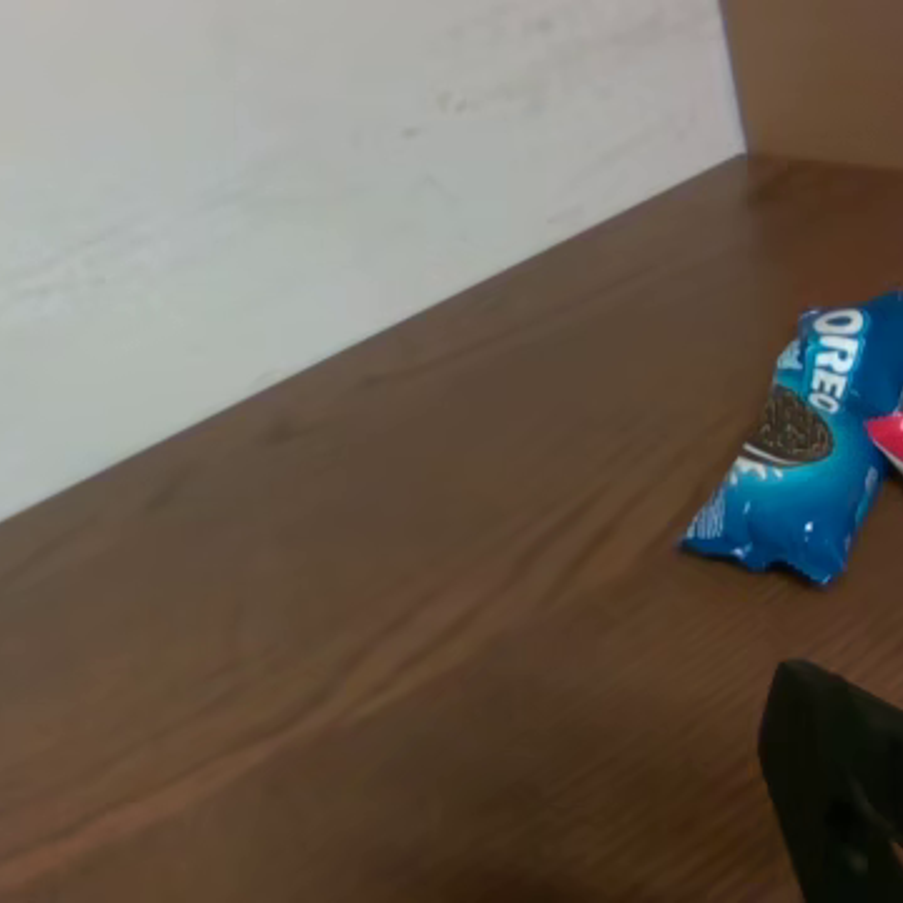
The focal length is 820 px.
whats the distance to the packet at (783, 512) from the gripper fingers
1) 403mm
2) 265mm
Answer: 2) 265mm
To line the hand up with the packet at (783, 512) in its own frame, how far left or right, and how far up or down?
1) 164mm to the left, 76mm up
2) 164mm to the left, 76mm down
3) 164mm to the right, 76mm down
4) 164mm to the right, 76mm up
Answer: 3) 164mm to the right, 76mm down
